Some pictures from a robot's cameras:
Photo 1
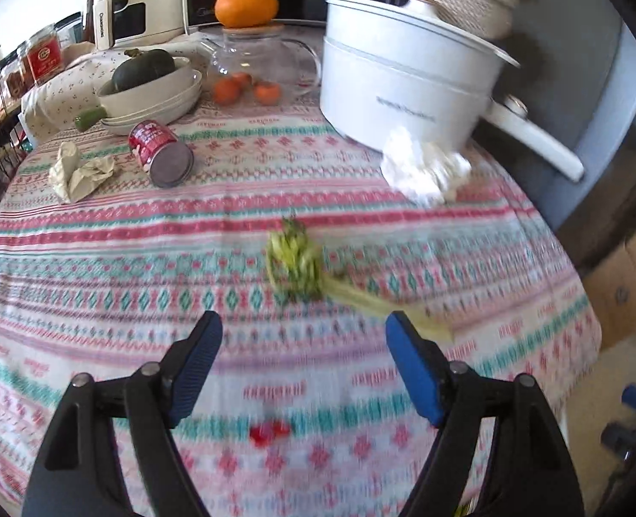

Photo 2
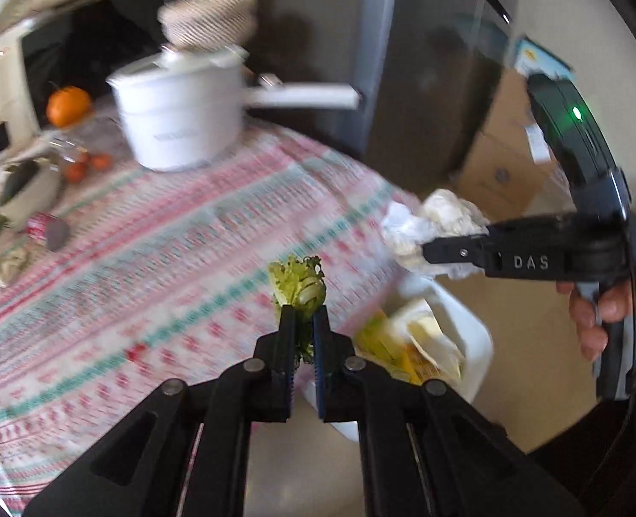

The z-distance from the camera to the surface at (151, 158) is 33 centimeters.
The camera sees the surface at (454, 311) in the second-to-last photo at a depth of 19 centimeters.
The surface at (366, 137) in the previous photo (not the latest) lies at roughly 27 centimeters from the camera.
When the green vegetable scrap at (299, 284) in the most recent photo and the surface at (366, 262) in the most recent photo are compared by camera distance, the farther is the surface at (366, 262) in the most recent photo.
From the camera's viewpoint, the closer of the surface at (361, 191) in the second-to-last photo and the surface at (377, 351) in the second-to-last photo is the surface at (377, 351) in the second-to-last photo.
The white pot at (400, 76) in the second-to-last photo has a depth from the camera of 19 centimeters.
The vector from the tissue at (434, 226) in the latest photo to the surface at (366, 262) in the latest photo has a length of 12 centimeters.
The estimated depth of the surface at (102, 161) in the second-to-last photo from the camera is 21 centimeters.
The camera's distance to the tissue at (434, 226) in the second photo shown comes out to 18 centimeters.
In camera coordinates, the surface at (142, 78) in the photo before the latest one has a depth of 22 centimeters.
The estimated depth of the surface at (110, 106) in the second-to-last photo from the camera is 21 centimeters.
